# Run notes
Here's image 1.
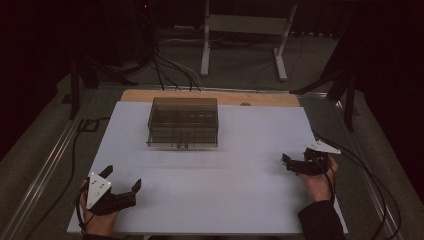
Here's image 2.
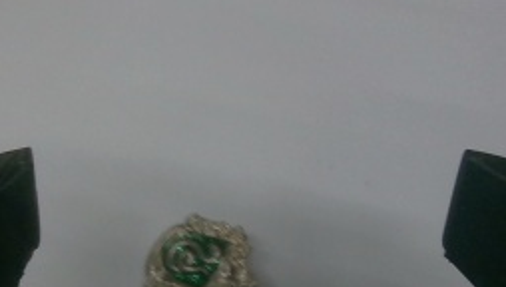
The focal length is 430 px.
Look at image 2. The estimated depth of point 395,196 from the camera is 179mm.
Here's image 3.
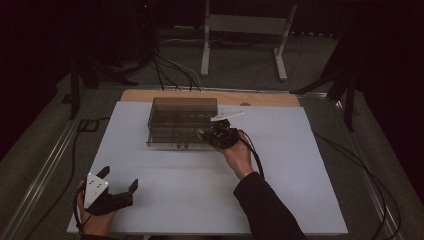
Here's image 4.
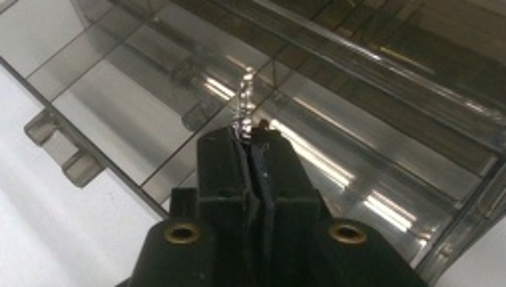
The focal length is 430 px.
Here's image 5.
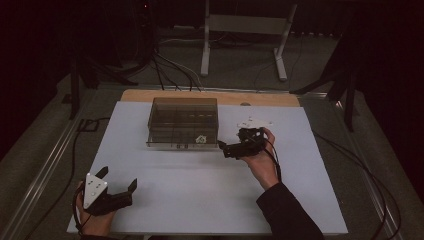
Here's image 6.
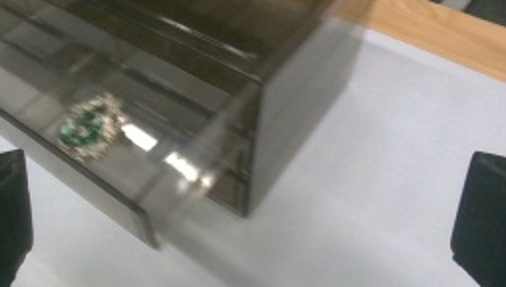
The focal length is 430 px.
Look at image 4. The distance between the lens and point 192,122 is 240mm.
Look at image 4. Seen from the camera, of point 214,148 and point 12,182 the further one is point 12,182.
